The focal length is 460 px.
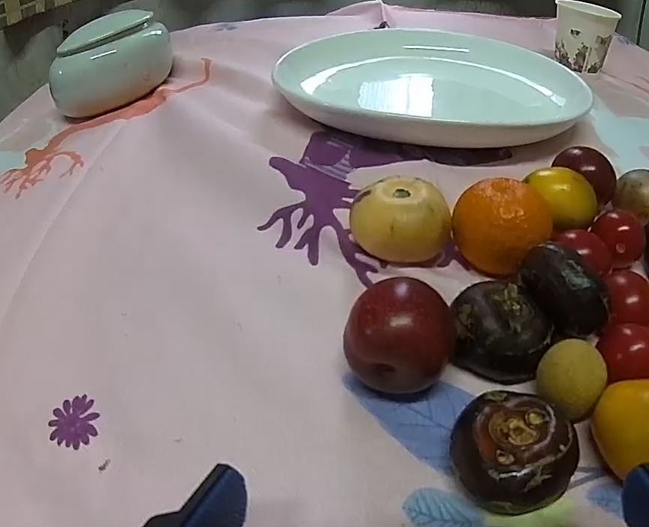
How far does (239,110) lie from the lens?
36.4cm

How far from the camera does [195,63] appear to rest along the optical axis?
1.511 ft

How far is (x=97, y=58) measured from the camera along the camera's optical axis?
14.99 inches

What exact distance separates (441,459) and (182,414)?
0.097 metres

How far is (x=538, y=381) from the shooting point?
0.470 feet

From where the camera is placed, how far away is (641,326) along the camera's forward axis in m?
0.142

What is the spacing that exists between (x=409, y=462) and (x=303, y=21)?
601 millimetres

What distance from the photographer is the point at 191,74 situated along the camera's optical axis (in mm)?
454

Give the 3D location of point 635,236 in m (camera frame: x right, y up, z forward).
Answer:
(0.150, 0.019, 0.189)

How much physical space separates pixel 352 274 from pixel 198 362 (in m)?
0.079

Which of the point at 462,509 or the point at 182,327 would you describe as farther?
the point at 182,327

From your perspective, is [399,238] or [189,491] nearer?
[189,491]

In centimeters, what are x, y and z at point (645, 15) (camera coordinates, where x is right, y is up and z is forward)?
(79.3, 72.6, 89.4)

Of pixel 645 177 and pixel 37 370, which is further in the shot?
pixel 645 177

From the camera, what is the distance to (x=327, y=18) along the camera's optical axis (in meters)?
0.596

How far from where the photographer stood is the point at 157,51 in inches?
16.57

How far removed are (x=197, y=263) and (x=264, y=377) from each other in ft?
0.263
